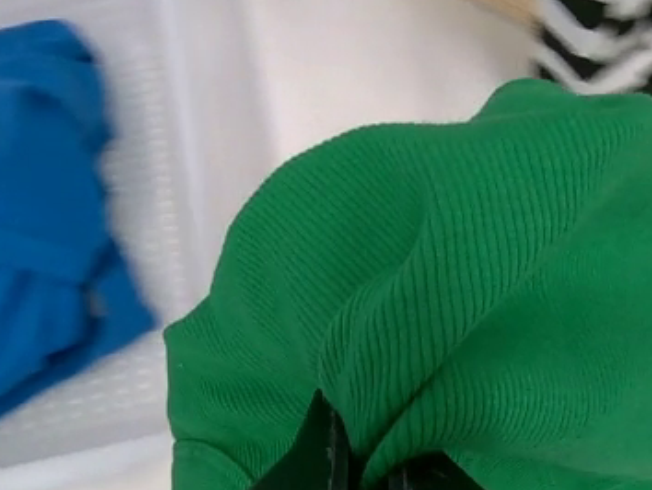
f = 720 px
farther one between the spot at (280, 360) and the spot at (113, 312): the spot at (113, 312)
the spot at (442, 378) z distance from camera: 11 centimeters
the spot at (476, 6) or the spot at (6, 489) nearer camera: the spot at (6, 489)
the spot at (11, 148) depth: 44 centimeters
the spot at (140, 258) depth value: 50 centimeters
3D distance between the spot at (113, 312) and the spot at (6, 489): 13 centimeters
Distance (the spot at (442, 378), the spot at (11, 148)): 40 centimeters
